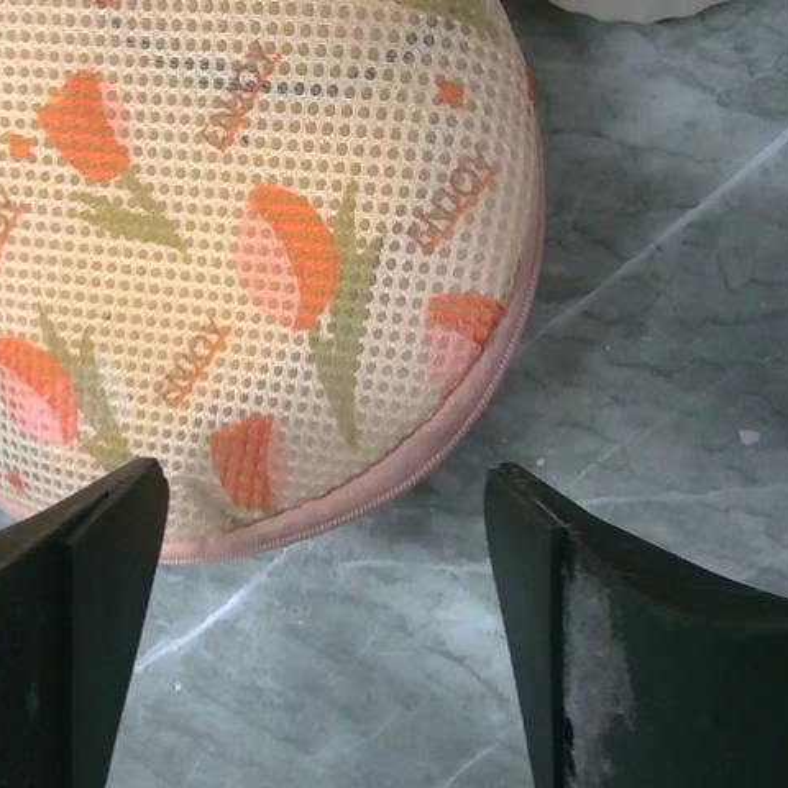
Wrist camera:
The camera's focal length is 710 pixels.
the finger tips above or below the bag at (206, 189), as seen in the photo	below
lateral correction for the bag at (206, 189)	left
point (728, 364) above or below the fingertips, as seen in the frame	above
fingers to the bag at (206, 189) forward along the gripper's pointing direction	0.045m
